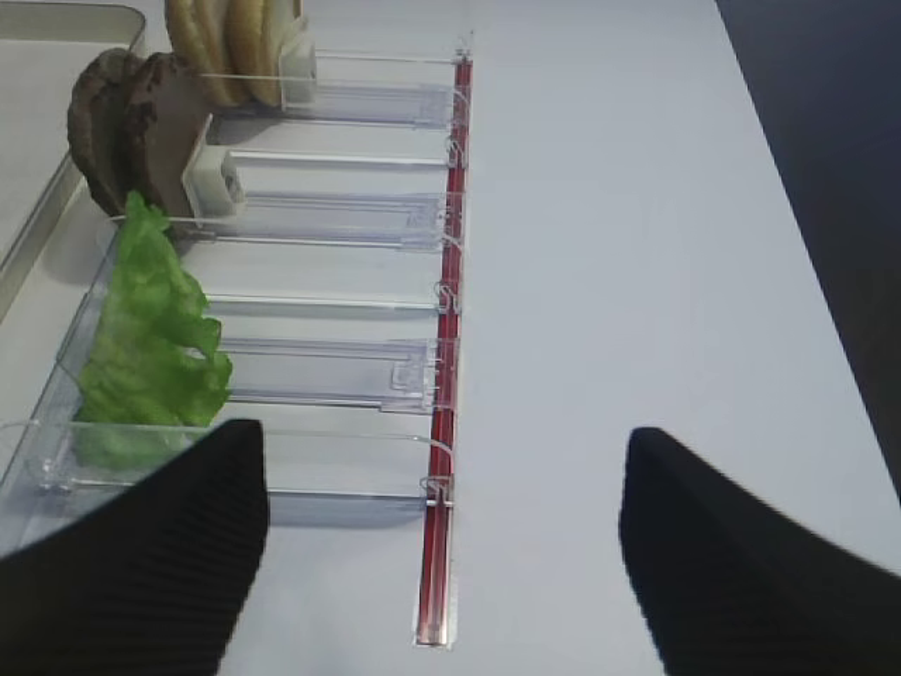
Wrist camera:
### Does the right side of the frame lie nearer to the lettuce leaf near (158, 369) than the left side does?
No

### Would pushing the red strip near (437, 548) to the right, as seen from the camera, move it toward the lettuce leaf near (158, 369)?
No

